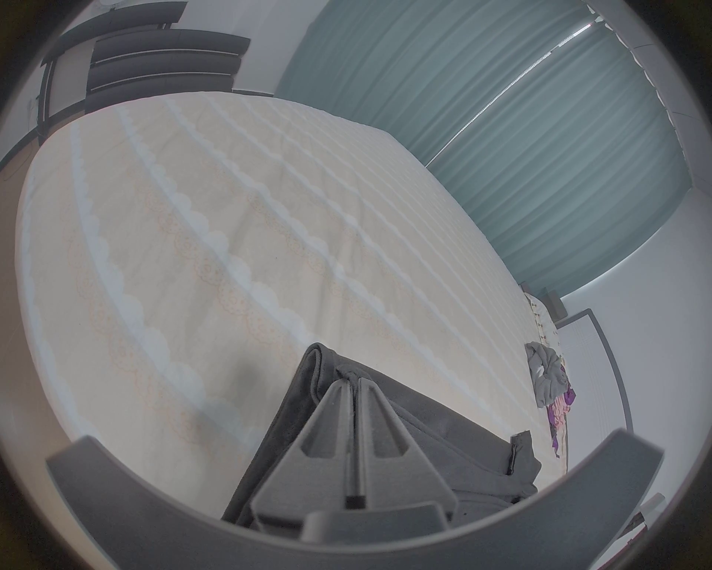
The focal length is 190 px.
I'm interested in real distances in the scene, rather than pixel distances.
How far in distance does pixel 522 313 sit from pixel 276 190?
1.078 metres

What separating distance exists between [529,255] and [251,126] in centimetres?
190.9

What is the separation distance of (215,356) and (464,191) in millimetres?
1628

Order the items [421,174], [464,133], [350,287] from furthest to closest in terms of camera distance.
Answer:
[464,133] > [421,174] > [350,287]

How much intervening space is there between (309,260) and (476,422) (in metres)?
0.302

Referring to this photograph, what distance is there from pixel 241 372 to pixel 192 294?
0.061m

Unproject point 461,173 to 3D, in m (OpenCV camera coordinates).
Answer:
(0.777, -0.816, 1.168)

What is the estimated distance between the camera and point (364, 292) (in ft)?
0.655

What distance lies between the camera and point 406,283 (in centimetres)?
25.6

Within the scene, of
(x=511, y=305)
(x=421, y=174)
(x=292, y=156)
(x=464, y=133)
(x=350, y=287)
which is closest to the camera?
(x=350, y=287)

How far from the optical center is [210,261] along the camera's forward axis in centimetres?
11.9

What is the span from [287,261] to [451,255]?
1.296 feet

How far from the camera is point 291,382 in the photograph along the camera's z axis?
0.118m

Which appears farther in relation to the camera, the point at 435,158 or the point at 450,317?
the point at 435,158

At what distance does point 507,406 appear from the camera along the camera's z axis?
0.893ft

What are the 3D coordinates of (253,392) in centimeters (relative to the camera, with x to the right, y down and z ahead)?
(-6.3, 6.7, 10.2)

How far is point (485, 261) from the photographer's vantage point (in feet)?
2.215

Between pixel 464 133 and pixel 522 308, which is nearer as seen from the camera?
pixel 522 308

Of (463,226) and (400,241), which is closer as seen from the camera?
(400,241)

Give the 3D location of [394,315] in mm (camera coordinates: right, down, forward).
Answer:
(44, 34, 211)

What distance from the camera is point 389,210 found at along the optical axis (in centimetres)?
34.2

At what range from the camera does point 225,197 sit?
5.91 inches

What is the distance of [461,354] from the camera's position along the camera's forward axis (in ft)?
0.833
